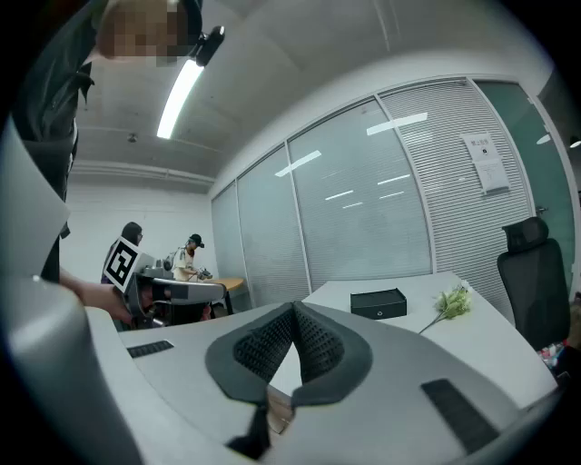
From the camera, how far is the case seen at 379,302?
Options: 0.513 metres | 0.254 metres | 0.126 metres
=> 0.513 metres
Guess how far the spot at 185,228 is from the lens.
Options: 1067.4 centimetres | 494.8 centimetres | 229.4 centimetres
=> 229.4 centimetres
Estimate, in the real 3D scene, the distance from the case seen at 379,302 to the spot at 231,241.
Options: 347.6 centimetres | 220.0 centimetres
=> 220.0 centimetres
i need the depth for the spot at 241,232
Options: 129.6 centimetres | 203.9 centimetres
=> 203.9 centimetres
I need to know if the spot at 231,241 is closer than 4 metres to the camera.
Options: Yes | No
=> Yes
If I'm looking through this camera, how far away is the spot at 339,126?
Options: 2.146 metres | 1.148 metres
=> 1.148 metres
